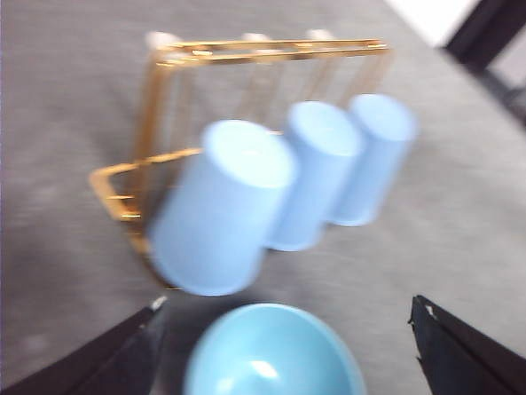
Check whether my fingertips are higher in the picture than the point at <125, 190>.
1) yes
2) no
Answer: 2) no
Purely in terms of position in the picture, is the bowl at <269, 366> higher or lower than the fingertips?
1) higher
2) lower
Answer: 2) lower
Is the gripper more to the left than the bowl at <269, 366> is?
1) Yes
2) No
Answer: 2) No
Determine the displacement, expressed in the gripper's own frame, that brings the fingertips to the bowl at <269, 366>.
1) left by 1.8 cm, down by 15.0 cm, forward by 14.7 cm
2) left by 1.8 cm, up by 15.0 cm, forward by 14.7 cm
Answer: 1) left by 1.8 cm, down by 15.0 cm, forward by 14.7 cm
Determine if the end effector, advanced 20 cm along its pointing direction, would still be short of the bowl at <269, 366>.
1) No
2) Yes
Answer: 1) No
